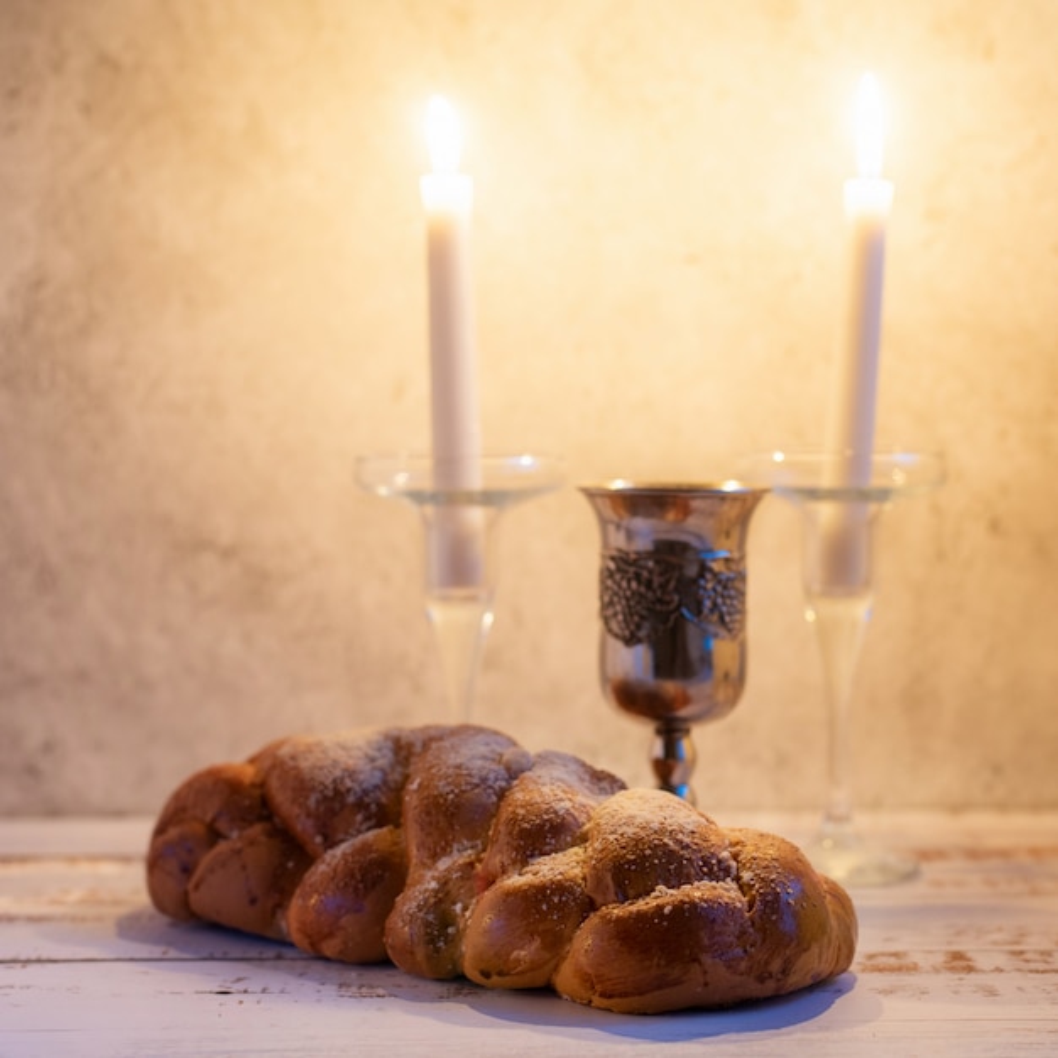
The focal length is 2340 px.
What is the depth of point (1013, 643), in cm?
112.9
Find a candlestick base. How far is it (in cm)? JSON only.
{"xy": [842, 621], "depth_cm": 99.3}
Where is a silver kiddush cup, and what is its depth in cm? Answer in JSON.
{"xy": [673, 609], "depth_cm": 93.2}
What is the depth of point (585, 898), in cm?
81.9
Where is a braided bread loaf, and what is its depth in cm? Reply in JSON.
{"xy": [497, 874], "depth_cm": 84.1}
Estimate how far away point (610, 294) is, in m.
1.108
